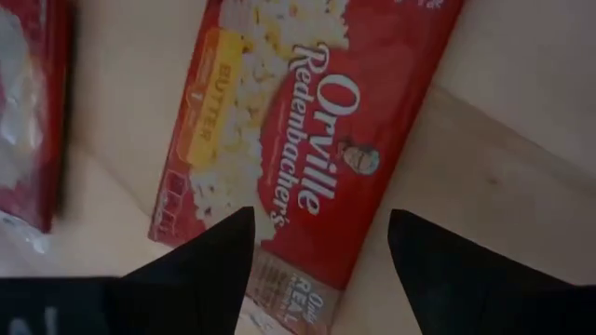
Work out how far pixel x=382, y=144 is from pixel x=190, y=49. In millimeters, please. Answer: 111
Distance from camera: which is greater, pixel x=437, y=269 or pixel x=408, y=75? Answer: pixel x=408, y=75
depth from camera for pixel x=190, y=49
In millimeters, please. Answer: 152
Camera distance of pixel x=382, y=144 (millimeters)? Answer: 101
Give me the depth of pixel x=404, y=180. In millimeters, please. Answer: 114
